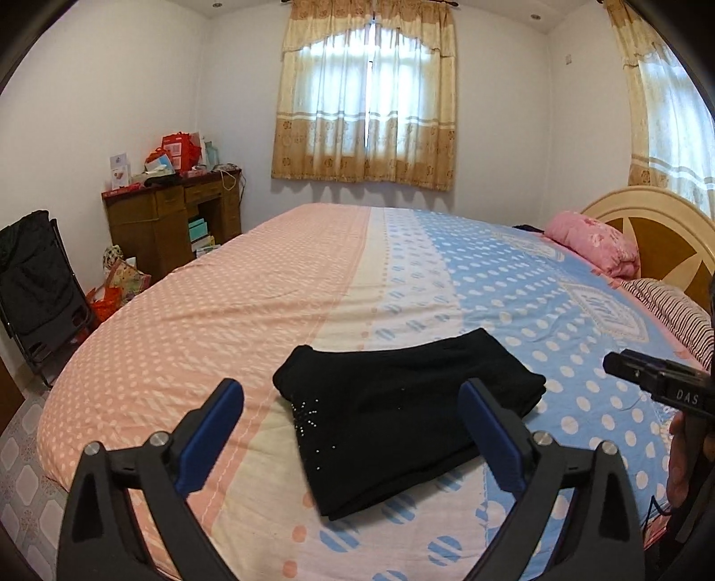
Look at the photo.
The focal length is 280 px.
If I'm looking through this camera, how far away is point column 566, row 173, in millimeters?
Close to 1513 millimeters.
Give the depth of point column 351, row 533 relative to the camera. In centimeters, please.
Close to 15.2 centimeters.
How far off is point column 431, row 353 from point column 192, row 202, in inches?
The distance is about 77.1 inches.
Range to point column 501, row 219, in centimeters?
Depth: 208.9 centimeters.
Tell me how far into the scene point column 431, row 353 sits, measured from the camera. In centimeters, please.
It's 30.6 centimeters away.
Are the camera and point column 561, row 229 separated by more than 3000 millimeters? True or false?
False.
